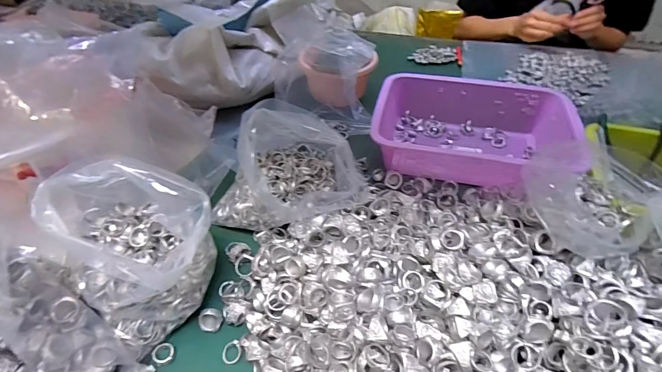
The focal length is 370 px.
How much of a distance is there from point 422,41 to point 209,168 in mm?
642

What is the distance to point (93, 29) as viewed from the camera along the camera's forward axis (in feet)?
2.384

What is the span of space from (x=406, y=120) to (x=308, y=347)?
470 mm

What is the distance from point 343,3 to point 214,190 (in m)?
1.542

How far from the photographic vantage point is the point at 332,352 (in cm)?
33.4

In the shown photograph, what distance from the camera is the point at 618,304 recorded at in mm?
342

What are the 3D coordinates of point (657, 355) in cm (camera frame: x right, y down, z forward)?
(27.4, 14.4, 31.1)

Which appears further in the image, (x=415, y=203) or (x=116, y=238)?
(x=415, y=203)

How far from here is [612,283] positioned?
1.229 feet

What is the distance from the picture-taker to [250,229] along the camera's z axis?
493mm

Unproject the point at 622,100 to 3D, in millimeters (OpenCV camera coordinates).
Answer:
(560, -162, 738)

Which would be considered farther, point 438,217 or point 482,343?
point 438,217

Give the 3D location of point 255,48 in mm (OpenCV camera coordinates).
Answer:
(-145, -261, 708)

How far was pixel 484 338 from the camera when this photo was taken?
0.341 metres

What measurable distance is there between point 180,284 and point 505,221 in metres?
0.384

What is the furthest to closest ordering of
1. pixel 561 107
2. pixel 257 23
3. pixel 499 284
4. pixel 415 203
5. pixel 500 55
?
pixel 500 55, pixel 257 23, pixel 561 107, pixel 415 203, pixel 499 284

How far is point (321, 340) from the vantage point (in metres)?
0.349

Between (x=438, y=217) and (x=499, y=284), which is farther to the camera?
(x=438, y=217)

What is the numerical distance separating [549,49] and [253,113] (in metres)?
0.824

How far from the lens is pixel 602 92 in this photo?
0.760 metres

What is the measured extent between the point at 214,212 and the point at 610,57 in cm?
95.2

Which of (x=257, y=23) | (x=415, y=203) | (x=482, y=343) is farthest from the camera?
(x=257, y=23)

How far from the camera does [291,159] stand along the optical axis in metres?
0.509
